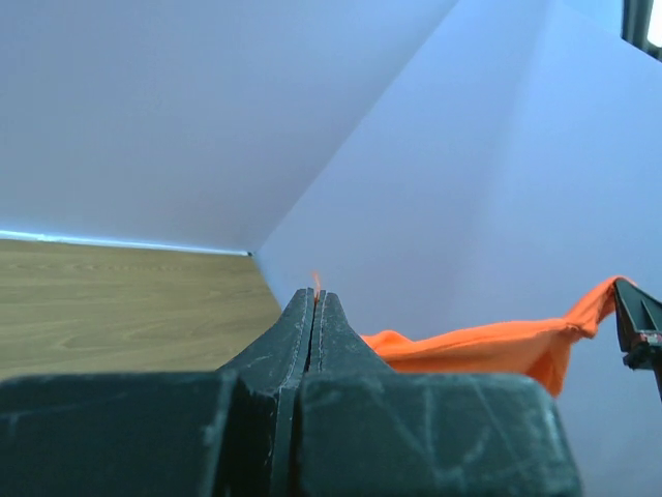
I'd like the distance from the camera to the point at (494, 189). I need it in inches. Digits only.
32.6
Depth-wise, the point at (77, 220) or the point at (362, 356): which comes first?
point at (362, 356)
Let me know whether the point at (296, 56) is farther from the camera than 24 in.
yep
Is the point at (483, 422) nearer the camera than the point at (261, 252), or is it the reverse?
point at (483, 422)
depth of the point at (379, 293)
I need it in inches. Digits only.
38.7
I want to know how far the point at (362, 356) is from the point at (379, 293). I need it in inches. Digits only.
35.6
